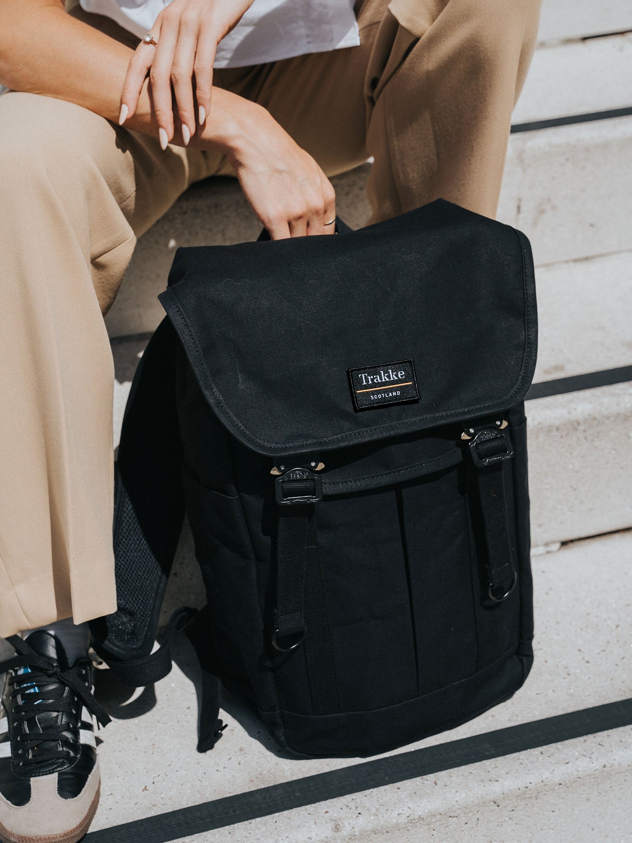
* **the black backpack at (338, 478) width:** 34.2 cm
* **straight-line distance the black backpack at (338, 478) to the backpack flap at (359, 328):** 12.1 cm
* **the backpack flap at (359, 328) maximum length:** 28.1 cm
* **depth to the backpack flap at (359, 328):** 83.4 cm
